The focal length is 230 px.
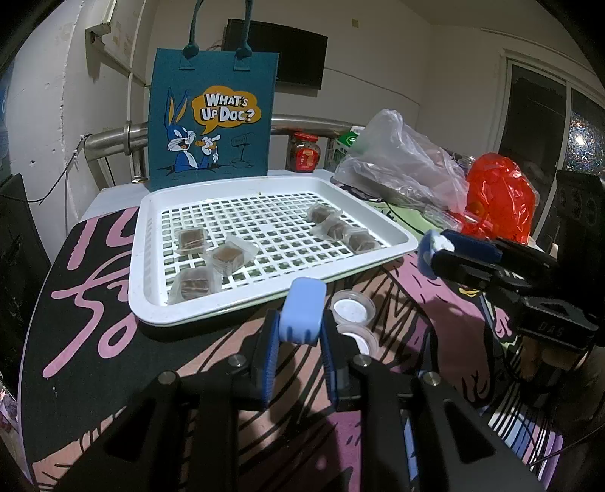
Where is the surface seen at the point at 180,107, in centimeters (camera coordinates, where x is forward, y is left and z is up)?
(33.2, 22.7, 28.1)

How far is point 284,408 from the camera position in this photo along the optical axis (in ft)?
0.422

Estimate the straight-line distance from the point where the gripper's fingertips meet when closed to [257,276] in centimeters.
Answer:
9.4

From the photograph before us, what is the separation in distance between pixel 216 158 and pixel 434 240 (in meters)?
0.430

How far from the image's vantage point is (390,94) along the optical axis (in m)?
1.775

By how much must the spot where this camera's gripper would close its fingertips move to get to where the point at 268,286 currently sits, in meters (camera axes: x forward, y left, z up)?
(0.039, 0.023, 0.012)

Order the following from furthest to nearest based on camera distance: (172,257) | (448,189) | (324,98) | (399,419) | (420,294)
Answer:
(324,98) → (448,189) → (420,294) → (172,257) → (399,419)

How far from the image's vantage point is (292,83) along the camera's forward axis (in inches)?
51.84

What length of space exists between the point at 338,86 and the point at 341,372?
2065 millimetres

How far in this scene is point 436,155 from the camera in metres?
0.431

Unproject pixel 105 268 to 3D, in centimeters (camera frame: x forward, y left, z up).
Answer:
(19.7, 22.2, -1.5)

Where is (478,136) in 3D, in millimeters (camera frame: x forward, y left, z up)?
(1543, -1762, 1170)

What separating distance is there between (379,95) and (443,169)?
1.959 m

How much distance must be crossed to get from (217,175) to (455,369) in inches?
19.72

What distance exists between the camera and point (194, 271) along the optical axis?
18.0 cm

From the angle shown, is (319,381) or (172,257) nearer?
(319,381)

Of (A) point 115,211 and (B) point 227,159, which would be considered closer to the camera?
(A) point 115,211

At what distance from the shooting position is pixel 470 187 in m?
0.382

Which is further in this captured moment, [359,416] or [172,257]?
[172,257]

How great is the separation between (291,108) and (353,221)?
157.1 centimetres

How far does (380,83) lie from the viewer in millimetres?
1656

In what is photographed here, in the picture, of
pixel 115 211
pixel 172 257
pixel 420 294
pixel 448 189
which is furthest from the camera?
pixel 448 189

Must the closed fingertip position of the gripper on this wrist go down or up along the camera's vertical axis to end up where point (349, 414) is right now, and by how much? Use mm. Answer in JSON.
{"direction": "down", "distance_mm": 72}

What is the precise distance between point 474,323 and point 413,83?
8.962 ft

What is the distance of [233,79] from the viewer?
1.150ft

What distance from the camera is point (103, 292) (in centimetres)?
17.1

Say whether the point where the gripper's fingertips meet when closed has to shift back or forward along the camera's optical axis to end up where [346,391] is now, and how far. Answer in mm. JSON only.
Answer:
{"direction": "back", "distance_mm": 64}
